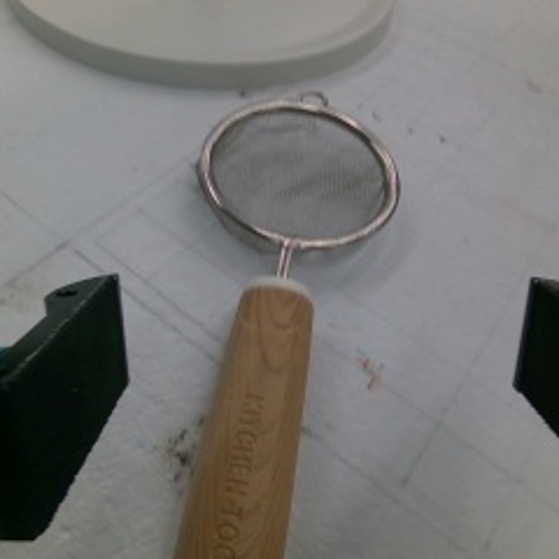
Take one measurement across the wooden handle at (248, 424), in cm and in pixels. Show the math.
Actual size ≈ 2.2 cm
Edge pixels: (209, 416), (298, 434)
Size in the image = √((298 - 209)² + (434 - 416)²) = 91 px
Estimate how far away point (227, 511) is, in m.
0.108
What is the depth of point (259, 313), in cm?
13.7
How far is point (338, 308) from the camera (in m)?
0.162
